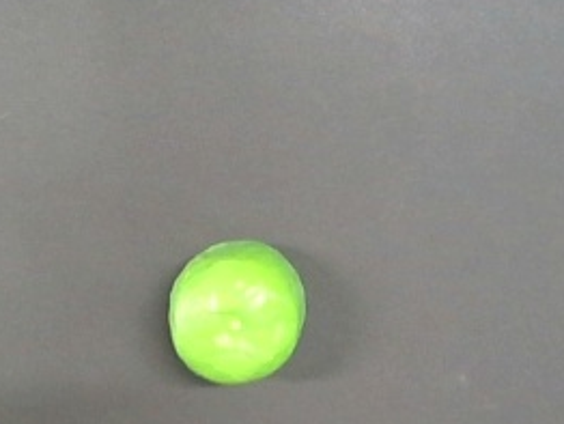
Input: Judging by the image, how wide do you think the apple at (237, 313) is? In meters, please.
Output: 0.072 meters
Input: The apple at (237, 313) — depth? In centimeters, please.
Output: 42.2 centimeters
